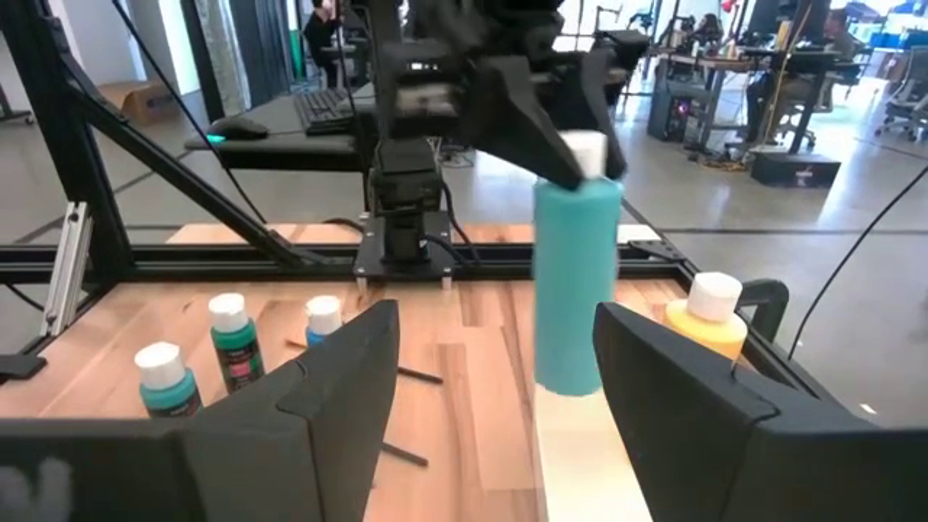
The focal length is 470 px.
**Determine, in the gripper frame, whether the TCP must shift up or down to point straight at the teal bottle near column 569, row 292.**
down

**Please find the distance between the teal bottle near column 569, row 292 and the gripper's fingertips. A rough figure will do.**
approx 0.16 m

